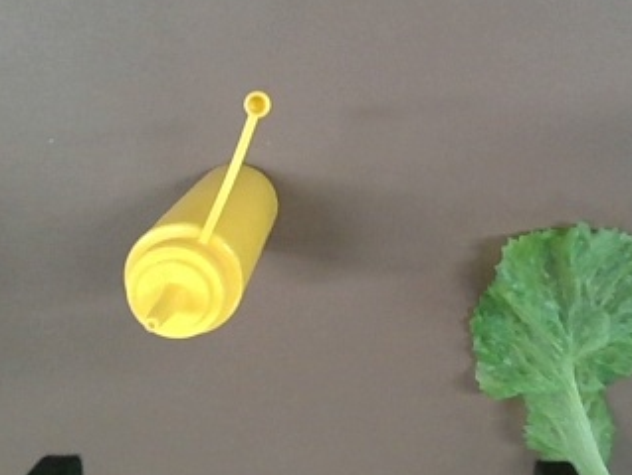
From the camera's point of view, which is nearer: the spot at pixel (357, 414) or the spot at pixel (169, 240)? the spot at pixel (169, 240)
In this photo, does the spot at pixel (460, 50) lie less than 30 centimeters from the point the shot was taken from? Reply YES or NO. NO
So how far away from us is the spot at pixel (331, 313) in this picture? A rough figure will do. 46 centimeters
